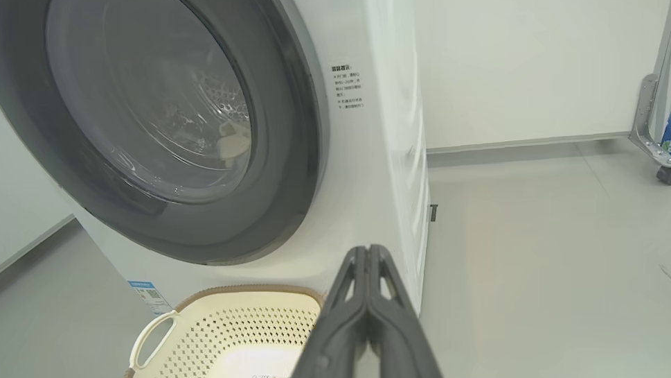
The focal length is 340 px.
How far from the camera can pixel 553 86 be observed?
896mm

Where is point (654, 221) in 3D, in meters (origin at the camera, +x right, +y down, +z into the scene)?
(0.706, 0.070, 0.675)

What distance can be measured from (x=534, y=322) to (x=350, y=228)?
1.238 feet

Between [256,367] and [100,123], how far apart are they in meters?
0.470

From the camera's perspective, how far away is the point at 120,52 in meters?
0.496

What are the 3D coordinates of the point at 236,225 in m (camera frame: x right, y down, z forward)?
(-0.137, 0.051, 0.490)

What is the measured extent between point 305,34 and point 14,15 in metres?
0.365

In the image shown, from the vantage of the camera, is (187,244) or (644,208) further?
(644,208)

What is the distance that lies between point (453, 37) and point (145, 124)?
2.474 feet

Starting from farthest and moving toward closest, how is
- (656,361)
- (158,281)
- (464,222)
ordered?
(464,222)
(158,281)
(656,361)

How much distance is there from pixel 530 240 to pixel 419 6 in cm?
64.4

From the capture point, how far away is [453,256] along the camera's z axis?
2.424 feet

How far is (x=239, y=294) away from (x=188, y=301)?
8.8cm

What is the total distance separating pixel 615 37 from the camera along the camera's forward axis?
0.801 m

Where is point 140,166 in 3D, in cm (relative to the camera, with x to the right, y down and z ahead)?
(-29.7, -3.3, 55.5)

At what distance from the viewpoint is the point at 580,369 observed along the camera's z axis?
1.518ft

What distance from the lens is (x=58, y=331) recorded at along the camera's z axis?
86.6 centimetres

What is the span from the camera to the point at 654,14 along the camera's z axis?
2.478 ft

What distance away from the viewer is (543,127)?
3.137 ft

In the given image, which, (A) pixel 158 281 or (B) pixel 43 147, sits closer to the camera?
(B) pixel 43 147

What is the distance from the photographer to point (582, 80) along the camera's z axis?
34.21 inches

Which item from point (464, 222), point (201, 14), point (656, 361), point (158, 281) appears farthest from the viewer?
point (464, 222)
